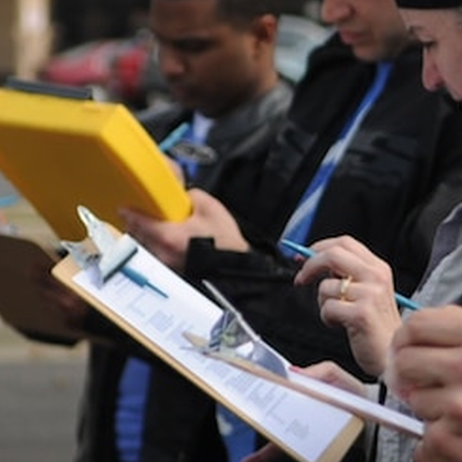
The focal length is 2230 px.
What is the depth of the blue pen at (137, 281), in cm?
266.4
